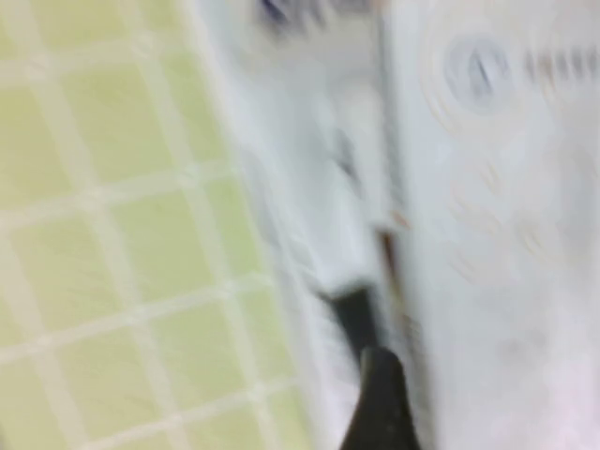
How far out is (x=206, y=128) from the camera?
0.851 feet

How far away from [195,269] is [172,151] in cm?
5.7

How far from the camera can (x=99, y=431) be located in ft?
0.902

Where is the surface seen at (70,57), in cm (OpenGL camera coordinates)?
(-9.4, 7.4, -24.3)

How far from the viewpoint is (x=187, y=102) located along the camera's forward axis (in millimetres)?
256

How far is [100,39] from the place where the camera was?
0.802 feet

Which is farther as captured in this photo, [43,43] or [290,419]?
[290,419]

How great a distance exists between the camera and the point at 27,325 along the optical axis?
25.9cm

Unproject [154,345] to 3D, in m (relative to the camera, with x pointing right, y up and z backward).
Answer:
(-0.066, -0.055, -0.273)

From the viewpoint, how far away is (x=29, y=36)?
239mm

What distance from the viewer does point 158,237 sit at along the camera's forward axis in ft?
0.867

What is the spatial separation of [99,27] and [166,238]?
0.314 feet

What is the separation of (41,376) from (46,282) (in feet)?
0.148

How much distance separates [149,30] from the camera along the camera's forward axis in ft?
0.813

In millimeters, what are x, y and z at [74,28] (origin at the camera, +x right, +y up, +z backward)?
(-92, 86, -242)

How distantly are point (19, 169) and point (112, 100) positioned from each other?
5.0 centimetres

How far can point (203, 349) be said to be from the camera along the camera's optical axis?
0.279 m

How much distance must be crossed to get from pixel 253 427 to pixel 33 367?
11.1 cm

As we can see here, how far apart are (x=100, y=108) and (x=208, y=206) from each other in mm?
63
